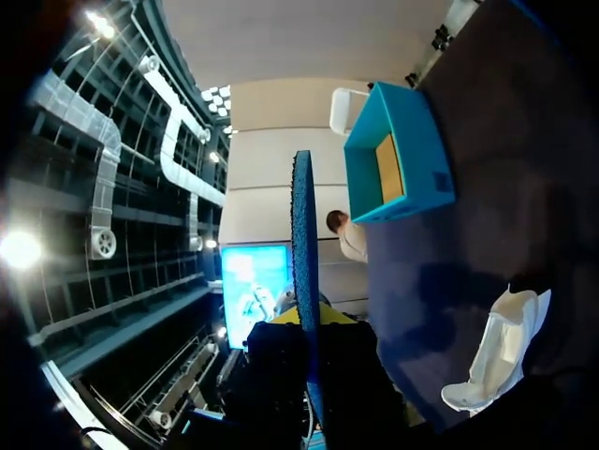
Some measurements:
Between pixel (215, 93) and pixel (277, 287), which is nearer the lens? pixel (277, 287)
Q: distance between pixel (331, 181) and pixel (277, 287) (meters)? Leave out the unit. 1.31
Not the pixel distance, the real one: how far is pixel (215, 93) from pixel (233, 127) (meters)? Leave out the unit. 3.52
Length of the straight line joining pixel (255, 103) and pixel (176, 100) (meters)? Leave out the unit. 3.22
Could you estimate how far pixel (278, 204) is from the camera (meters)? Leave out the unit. 2.07
